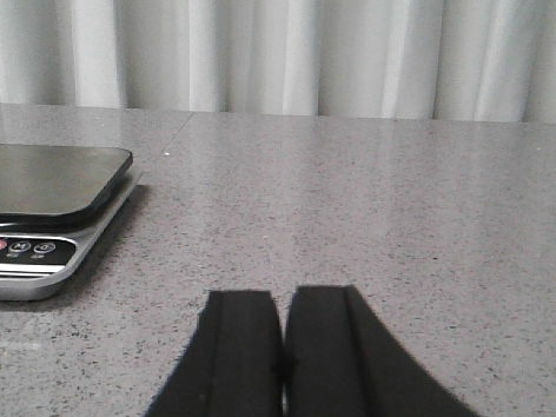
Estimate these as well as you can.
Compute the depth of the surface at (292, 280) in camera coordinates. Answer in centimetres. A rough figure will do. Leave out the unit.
36
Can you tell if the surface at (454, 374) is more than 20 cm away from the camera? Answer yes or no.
Yes.
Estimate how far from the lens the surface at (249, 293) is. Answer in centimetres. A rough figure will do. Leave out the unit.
11
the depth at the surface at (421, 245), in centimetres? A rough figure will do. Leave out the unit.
41
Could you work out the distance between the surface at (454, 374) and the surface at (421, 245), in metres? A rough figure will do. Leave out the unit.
0.14
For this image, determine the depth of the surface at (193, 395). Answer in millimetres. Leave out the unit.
80
